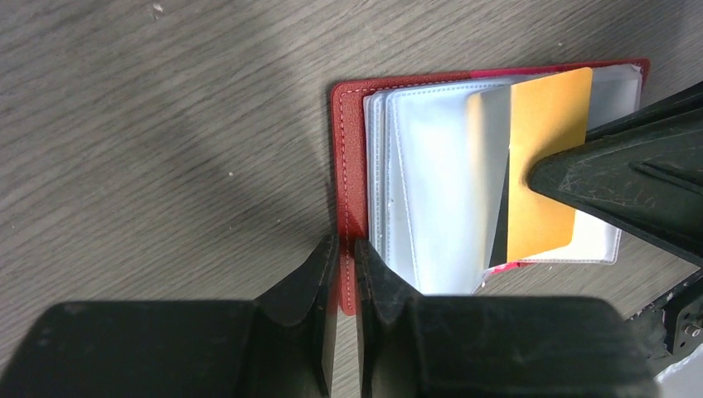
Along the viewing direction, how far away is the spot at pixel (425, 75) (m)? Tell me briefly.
Roughly 0.136 m from the viewpoint.
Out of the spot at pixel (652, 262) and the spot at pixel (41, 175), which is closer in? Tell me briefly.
Looks like the spot at pixel (41, 175).
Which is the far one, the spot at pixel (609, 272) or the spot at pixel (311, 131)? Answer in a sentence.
The farther one is the spot at pixel (609, 272).
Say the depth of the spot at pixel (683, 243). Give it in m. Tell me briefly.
Around 0.130 m.
